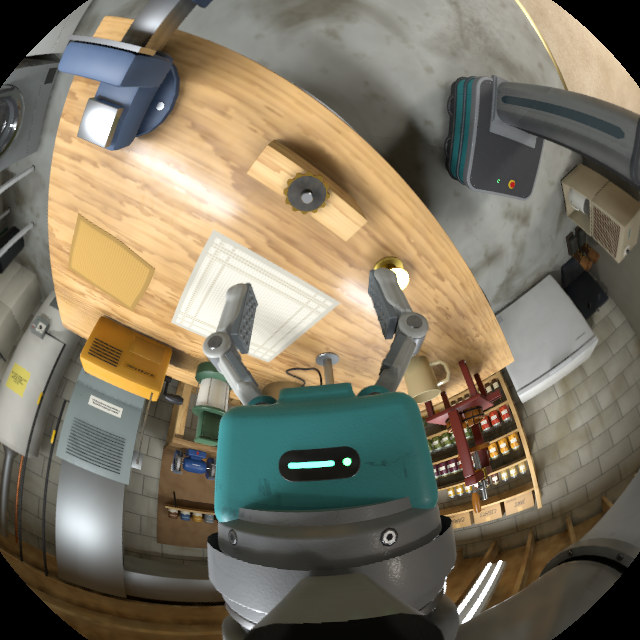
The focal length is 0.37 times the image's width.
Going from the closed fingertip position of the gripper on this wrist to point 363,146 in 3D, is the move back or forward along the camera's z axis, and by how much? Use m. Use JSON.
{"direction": "forward", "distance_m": 0.122}

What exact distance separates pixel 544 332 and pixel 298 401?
2373 millimetres

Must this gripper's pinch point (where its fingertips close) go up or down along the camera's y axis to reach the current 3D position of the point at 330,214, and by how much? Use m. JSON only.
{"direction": "up", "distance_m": 0.102}

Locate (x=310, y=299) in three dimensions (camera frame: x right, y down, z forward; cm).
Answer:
(-1.7, -3.8, 43.6)

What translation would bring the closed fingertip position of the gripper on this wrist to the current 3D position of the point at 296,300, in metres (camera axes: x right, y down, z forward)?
(-0.039, -0.021, 0.316)

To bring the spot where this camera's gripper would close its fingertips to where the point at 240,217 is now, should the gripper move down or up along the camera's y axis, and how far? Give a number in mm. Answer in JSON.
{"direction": "up", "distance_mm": 131}

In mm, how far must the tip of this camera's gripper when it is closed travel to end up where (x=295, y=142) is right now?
234

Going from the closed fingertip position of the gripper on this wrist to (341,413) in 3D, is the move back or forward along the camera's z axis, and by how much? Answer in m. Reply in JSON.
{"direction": "back", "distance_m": 0.062}

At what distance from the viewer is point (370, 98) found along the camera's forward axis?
28.34 inches

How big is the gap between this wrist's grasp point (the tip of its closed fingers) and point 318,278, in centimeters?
28.8

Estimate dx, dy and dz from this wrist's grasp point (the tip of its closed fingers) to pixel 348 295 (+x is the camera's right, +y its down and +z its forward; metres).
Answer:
(0.057, -0.031, 0.316)

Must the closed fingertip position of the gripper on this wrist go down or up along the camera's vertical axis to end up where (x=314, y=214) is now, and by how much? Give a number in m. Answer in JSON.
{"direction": "up", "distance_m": 0.101}

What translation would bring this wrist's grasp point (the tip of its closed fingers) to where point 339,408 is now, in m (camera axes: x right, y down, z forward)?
(0.009, 0.037, -0.061)

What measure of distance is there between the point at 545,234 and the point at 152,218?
2.346 meters

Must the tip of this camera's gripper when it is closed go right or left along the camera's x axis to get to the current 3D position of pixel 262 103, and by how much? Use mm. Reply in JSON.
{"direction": "left", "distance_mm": 63}

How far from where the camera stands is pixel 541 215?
1.103 metres

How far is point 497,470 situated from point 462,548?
3.751ft

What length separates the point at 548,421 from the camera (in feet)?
4.723

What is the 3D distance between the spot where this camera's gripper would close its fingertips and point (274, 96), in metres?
0.257

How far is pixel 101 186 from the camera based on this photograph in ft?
0.702
